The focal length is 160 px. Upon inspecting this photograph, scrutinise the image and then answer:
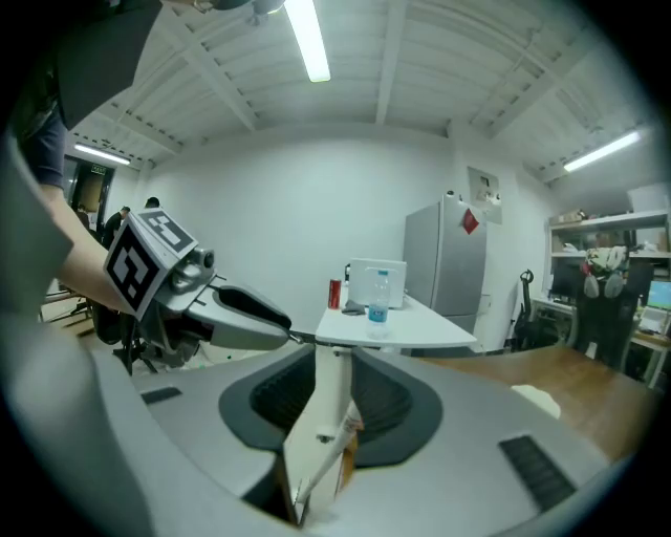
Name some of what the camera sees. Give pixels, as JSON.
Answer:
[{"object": "handle", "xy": [337, 450]}]

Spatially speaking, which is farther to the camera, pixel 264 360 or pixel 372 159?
pixel 372 159

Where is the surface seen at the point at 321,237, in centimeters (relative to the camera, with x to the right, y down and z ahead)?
(-13.6, -30.9, 167.4)

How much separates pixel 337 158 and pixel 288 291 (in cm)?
161.7

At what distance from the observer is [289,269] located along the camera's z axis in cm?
173.4

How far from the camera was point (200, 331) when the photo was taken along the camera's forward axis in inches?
4.61

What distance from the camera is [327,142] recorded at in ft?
5.321

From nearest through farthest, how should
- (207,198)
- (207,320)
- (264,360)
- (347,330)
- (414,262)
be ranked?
(264,360), (207,320), (347,330), (414,262), (207,198)

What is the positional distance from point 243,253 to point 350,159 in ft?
5.533

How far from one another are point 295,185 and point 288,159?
374mm

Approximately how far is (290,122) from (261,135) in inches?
17.65

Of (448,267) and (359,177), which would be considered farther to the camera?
(359,177)

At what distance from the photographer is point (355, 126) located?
5.178 ft

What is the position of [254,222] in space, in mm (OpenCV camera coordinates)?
(-966, -527, 1767)

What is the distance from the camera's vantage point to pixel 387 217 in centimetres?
157.8

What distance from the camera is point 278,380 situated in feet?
0.218

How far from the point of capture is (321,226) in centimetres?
166.8

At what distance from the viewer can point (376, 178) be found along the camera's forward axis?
1576 millimetres
